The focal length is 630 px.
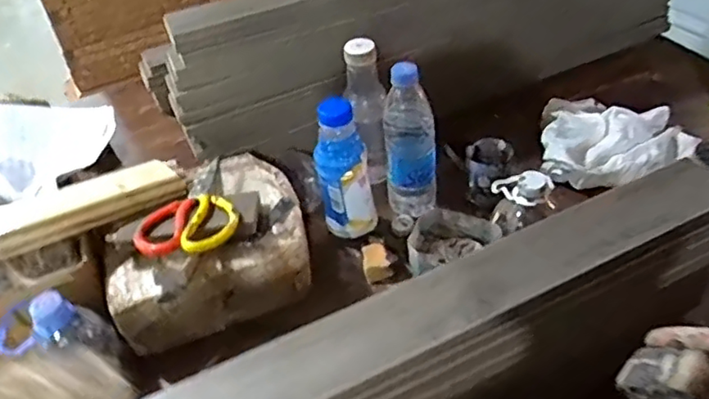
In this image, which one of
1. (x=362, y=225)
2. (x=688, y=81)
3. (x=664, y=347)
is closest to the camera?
(x=664, y=347)

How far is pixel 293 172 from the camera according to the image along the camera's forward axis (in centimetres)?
90.8

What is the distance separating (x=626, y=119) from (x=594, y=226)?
368 mm

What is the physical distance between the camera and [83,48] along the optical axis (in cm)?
151.9

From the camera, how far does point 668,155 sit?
32.23 inches

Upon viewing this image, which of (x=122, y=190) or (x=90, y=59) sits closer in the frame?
(x=122, y=190)

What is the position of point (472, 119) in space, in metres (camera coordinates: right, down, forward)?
(0.181, -0.122, 0.962)

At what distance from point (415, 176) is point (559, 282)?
1.110 ft

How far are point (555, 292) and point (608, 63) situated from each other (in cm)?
59.2

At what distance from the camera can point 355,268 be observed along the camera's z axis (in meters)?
0.78

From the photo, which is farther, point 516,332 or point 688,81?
point 688,81

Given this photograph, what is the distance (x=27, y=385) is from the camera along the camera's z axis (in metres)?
0.21

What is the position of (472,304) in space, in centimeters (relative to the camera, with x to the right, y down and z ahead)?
(8.9, 7.9, 47.4)

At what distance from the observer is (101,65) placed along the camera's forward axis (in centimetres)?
155.2

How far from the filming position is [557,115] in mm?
890

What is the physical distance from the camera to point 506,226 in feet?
2.39

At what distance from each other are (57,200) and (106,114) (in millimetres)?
159

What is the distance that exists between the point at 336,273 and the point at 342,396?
0.35 metres

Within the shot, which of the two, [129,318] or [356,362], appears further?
[129,318]

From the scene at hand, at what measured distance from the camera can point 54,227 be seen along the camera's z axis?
26.34 inches

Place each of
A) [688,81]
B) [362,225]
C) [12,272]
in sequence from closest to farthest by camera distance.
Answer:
1. [12,272]
2. [362,225]
3. [688,81]

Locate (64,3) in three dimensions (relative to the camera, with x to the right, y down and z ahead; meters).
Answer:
(-0.670, -0.452, 1.449)

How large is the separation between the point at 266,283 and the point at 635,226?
0.38 meters
